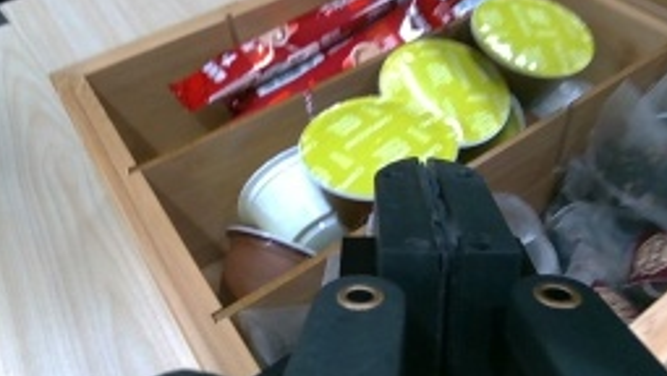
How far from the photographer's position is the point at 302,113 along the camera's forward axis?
22.3 centimetres

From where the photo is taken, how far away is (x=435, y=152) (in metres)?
0.184

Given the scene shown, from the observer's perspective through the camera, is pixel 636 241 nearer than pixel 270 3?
Yes

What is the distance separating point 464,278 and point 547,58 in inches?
6.89

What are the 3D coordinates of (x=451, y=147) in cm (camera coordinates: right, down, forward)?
(3.9, -1.4, 18.7)

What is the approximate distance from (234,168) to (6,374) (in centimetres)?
12.5

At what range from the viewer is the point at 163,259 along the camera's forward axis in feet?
0.572

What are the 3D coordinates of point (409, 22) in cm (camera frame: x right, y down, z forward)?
(3.3, -7.3, 24.4)

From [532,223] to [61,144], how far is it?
0.867 ft

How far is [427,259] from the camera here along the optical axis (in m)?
0.079

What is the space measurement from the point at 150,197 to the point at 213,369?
0.220 ft

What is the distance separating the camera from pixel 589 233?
0.199m

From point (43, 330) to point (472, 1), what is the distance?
23.7 cm

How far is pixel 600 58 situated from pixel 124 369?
24.6 centimetres

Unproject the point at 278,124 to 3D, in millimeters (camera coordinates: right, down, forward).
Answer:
(-20, -25, 219)

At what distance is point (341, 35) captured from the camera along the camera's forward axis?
246 millimetres

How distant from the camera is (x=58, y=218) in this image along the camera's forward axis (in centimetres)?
29.1

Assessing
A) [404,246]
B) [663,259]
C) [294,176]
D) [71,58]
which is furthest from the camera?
[71,58]

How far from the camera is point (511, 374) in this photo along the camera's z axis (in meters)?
0.076

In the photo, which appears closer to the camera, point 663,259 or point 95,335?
point 663,259

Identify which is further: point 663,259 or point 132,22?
point 132,22

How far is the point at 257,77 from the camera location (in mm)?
234

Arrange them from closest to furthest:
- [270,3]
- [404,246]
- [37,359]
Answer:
[404,246] < [37,359] < [270,3]
